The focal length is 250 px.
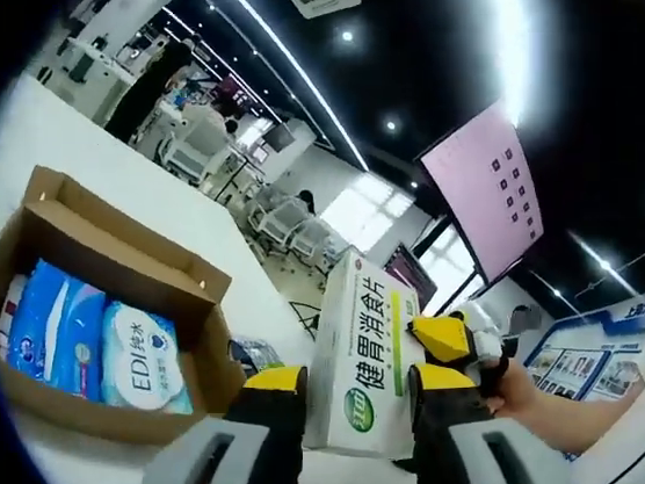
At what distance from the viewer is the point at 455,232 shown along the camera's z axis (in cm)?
442.2

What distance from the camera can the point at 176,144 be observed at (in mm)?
1798

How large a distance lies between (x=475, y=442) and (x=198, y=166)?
252.3 centimetres

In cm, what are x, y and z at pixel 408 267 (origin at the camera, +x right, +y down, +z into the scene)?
(26.1, 7.6, 70.6)

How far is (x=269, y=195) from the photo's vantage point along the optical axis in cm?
328.7

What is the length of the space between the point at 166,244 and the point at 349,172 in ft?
18.43

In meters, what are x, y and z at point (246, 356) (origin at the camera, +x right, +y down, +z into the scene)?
(-0.132, 0.186, 0.362)

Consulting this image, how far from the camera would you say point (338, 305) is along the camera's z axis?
11.7 cm

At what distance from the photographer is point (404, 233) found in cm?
488.3

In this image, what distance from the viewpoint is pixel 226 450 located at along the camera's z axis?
46 millimetres

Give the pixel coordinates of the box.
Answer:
(108, 255)

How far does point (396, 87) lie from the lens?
8.848ft

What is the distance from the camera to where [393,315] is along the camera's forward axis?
0.13 meters

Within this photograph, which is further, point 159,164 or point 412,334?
point 159,164

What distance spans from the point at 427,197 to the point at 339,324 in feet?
17.04

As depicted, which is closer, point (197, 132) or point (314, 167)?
point (197, 132)

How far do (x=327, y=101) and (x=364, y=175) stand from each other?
2.08m

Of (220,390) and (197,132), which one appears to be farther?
(197,132)
